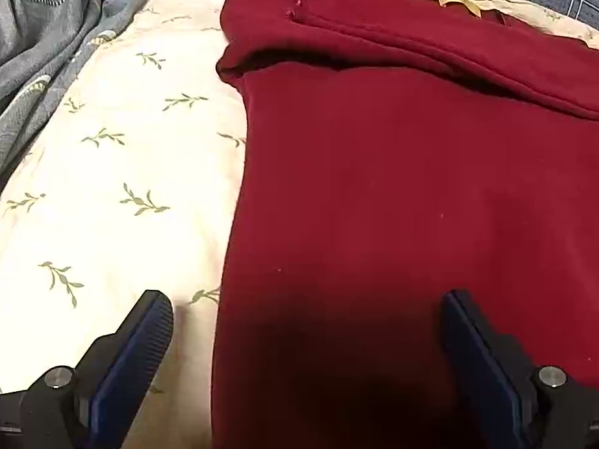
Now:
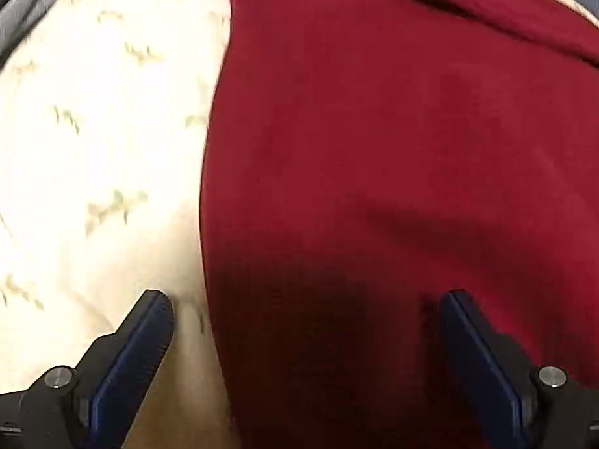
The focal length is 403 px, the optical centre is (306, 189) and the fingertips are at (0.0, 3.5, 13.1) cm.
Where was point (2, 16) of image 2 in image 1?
[3, 122]
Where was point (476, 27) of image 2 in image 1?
[528, 111]
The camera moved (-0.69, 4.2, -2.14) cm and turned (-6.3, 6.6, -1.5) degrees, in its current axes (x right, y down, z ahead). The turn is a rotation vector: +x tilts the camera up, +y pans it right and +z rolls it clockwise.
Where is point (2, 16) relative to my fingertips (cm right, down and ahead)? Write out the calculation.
In image 1: (3, 122)
Lens distortion: too large to triangulate
Depth by eye ≈ 16.9 cm
Right of the camera ≈ -17.7 cm
Down from the camera ≈ -10.1 cm
From the fingertips = (right, down, depth) − fingertips = (-17.7, -10.1, 16.9) − (0.0, 3.5, 13.1) = (-17.7, -13.6, 3.8) cm
Is that point where the fingertips would close? no
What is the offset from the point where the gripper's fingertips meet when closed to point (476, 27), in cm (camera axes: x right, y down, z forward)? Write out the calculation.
In image 1: (528, 111)
Lens distortion: too large to triangulate
Depth by eye ≈ 23.9 cm
Right of the camera ≈ 11.5 cm
Down from the camera ≈ -11.0 cm
From the fingertips = (right, down, depth) − fingertips = (11.5, -11.0, 23.9) − (0.0, 3.5, 13.1) = (11.5, -14.5, 10.8) cm
Is that point where the fingertips would close? no
